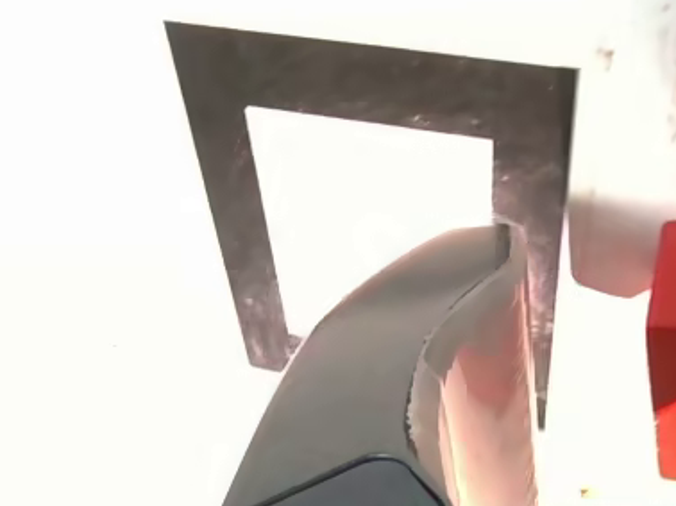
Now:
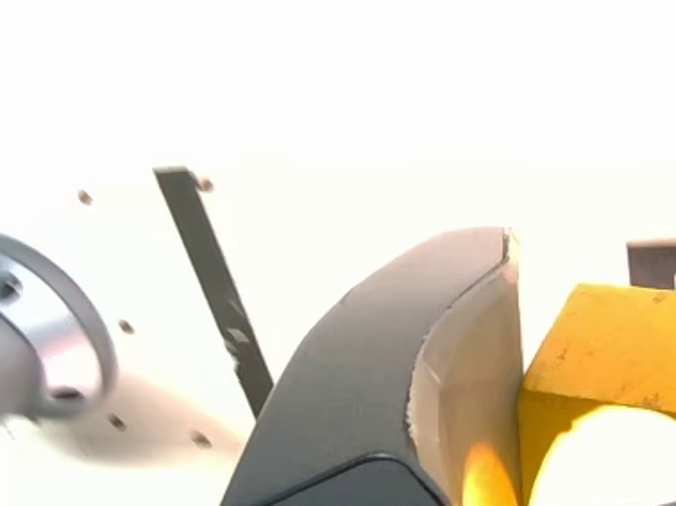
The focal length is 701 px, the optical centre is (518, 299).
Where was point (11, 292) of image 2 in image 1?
out of view
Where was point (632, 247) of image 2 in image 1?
[176, 24]
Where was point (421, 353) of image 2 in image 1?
moved
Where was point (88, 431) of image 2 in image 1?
out of view
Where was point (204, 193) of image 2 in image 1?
out of view
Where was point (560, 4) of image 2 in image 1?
out of view
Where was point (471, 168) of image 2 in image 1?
out of view
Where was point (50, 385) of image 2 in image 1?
out of view
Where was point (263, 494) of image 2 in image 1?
on the gripper
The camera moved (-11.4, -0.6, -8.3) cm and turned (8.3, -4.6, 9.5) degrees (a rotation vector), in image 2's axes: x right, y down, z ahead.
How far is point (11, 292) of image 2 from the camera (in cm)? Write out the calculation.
Match in image 1: out of view, so can't triangulate
Depth ≈ 32.2 cm
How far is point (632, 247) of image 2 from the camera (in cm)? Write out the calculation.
Match in image 1: (176, 24)
Lens distortion: small
Without the rotation = (176, 24) rotated by (-8.3, 4.6, -9.5) degrees = (225, 193)
Parallax in x = 225 − 632 = -407 px
Pixels from centre = 225 − 518 = -293 px
Depth = (focal length × move right − pixels from centre × move ahead) / parallax = (701 × (-11.4) − (-293) × (-8.3)) / (-407) = (-7991.4 − 2431.9) / (-407) = -10423.3 / (-407) = 25.6 cm
